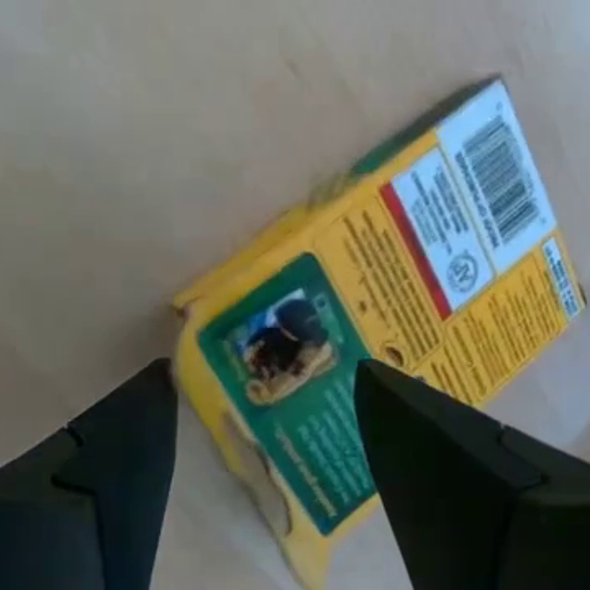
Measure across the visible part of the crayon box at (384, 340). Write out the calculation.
True size ≈ 10.8 cm
Edge pixels: (225, 458), (554, 217)
Size in the image = √((554 − 225)² + (458 − 217)²) = 408 px
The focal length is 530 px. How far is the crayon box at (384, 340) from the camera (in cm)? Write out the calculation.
Distance = focal length × true size / size in the image = 530 × 10.8 / 408 = 14.0 cm
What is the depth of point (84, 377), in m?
0.113
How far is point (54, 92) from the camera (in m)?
0.103
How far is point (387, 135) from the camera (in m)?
0.131
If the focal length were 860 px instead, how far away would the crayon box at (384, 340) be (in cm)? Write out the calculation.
Distance = focal length × true size / size in the image = 860 × 10.8 / 408 = 22.8 cm
